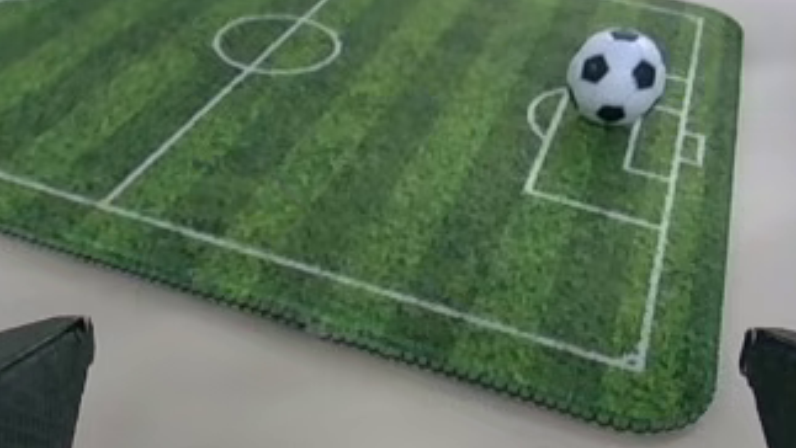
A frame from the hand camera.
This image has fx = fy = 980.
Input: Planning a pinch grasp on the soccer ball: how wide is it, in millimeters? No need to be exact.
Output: about 24 millimeters
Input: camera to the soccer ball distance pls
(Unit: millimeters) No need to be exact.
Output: about 229 millimeters
